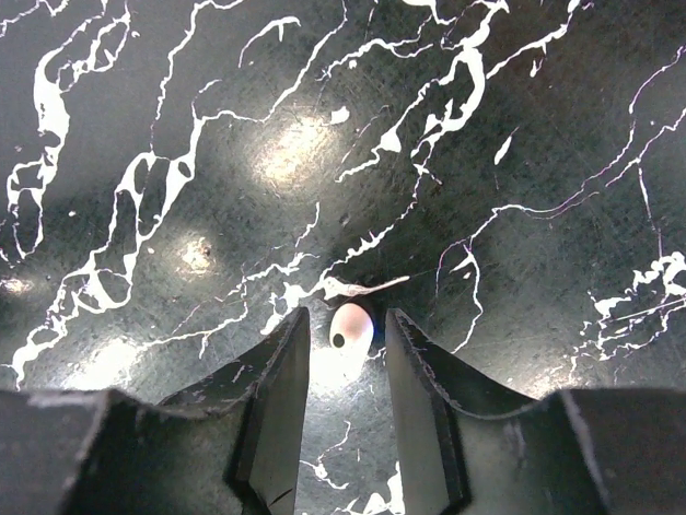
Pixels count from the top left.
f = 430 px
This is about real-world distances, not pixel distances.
How far would I have to move to get from the spot at 637,306 to the spot at 458,12 in a straight line? Answer in a sentence. -> The spot at 637,306 and the spot at 458,12 sit about 120 millimetres from each other.
How far away does the spot at 368,296 sit from the point where this was shot? Answer in a sentence. -> Along the camera's viewing axis, the spot at 368,296 is 167 millimetres out.
So how far away from us is the spot at 637,306 in this picture? Answer in a sentence. -> The spot at 637,306 has a depth from the camera of 149 millimetres.
